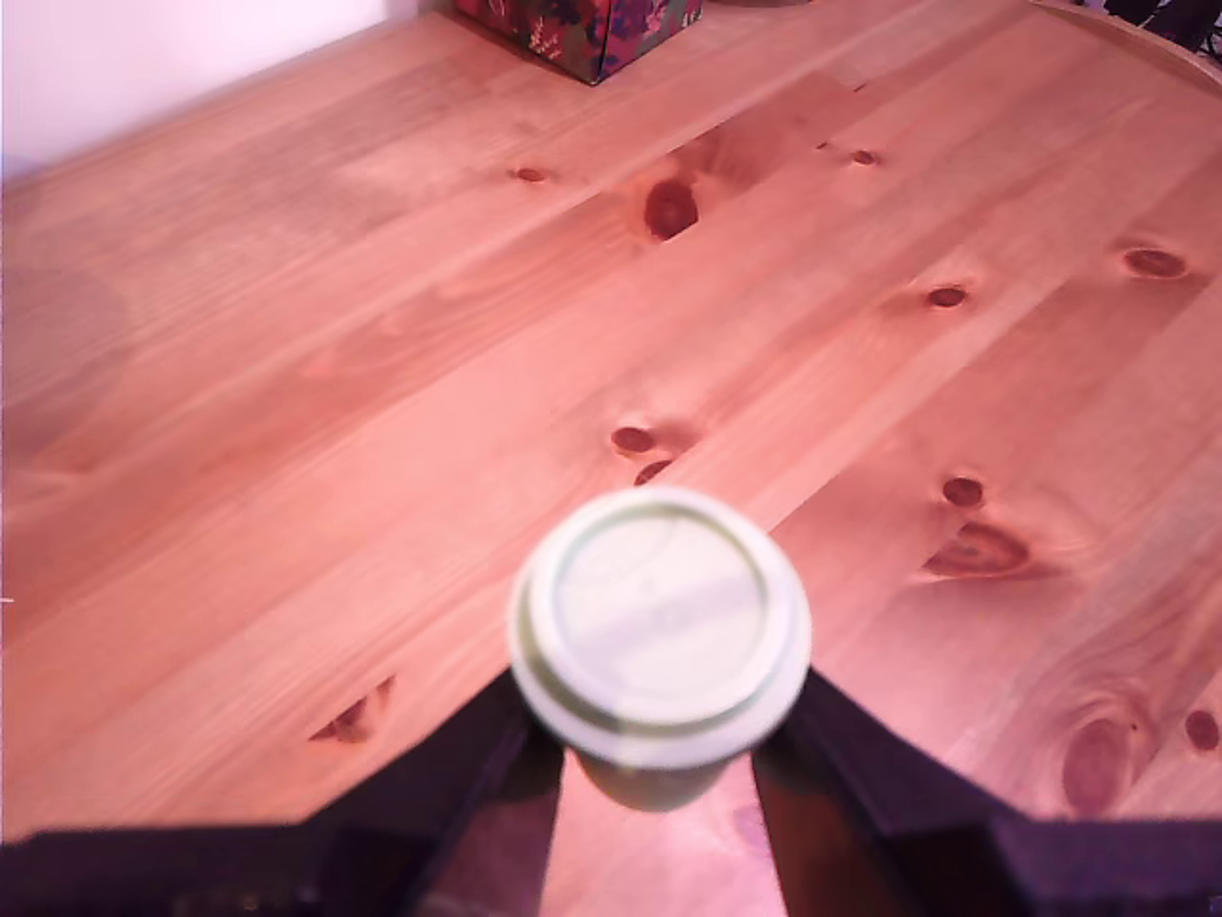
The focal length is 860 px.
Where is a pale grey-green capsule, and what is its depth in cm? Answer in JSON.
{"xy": [659, 625], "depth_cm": 9.2}
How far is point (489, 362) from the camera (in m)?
0.36
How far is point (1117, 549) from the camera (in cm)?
32.4
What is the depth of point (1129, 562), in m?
0.32
